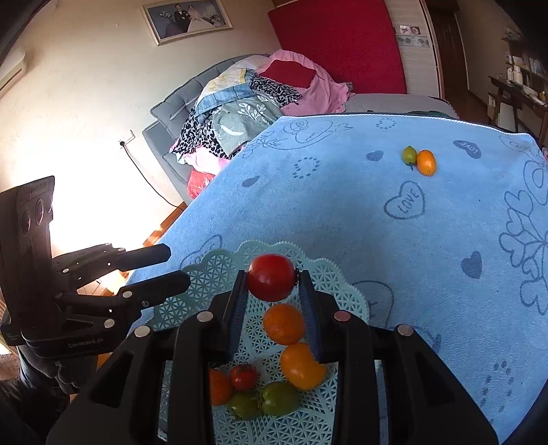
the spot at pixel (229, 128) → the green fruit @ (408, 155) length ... 92.1 cm
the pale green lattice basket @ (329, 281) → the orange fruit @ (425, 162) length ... 24.2 cm
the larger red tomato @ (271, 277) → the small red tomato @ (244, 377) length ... 11.3 cm
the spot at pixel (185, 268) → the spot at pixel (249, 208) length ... 16.1 cm
